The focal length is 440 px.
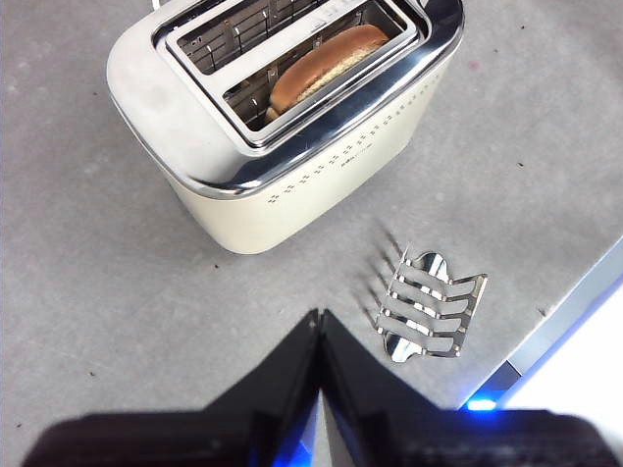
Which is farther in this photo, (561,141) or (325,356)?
(561,141)

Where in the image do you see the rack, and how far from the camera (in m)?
[430, 307], 0.445 m

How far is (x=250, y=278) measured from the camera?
17.70 inches

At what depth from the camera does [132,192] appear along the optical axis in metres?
0.47

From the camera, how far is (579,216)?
482mm

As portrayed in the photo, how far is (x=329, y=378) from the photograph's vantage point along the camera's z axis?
0.10m

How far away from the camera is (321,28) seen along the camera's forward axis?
318 mm

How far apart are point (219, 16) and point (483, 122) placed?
1.064ft

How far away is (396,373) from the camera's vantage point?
1.408ft

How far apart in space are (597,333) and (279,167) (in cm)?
37.5

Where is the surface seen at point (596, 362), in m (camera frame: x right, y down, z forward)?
(0.281, 0.128, 0.437)

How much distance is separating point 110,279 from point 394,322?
0.28m

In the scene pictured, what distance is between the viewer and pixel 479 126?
50.9cm

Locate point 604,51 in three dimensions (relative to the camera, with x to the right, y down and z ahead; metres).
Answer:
(0.362, -0.225, 0.544)

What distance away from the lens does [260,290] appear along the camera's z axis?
1.464ft

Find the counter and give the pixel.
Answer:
[115,293]

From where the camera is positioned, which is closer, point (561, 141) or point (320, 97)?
point (320, 97)

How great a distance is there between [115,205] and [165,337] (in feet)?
0.48

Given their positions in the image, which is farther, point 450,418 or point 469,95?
point 469,95
